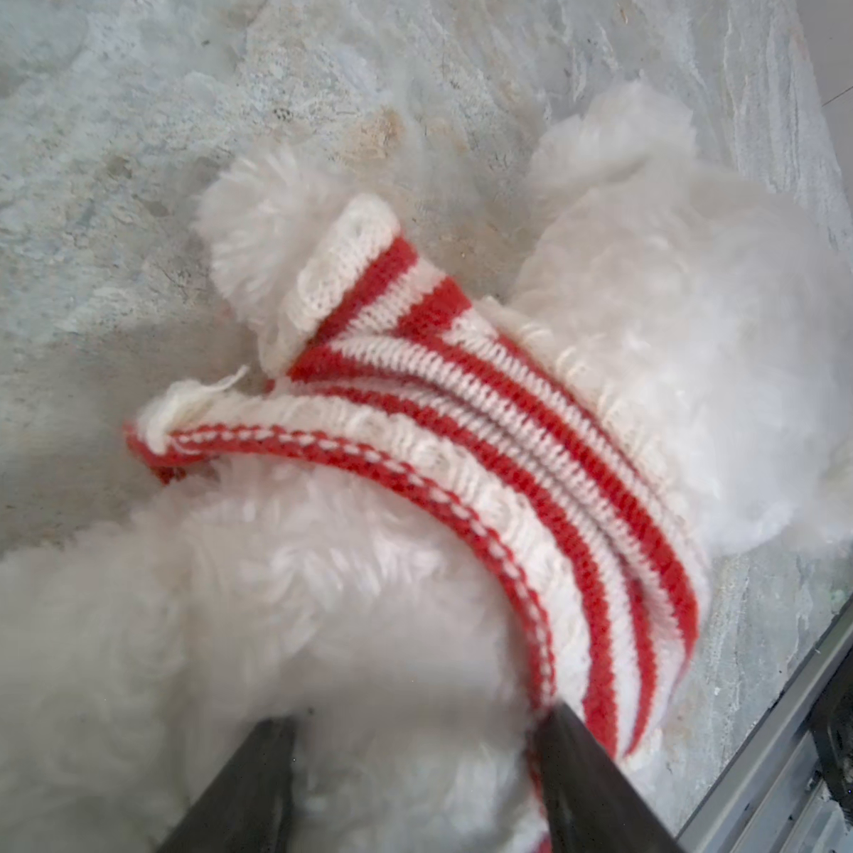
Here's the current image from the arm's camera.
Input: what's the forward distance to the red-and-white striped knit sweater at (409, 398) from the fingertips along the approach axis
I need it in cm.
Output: 2.3
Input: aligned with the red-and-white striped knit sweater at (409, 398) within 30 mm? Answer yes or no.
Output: No
